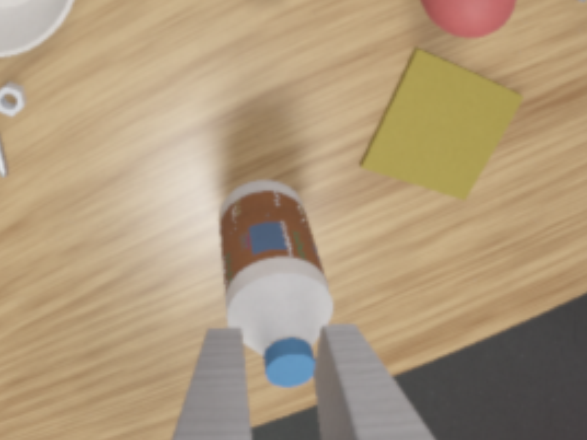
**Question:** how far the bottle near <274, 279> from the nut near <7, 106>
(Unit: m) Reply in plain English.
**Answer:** Roughly 0.219 m.

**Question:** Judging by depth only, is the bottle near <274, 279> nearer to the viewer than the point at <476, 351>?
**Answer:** yes

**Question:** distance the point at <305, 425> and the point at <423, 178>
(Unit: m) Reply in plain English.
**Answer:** Around 1.873 m.

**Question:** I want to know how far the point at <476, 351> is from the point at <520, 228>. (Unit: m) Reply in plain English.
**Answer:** Approximately 1.657 m.

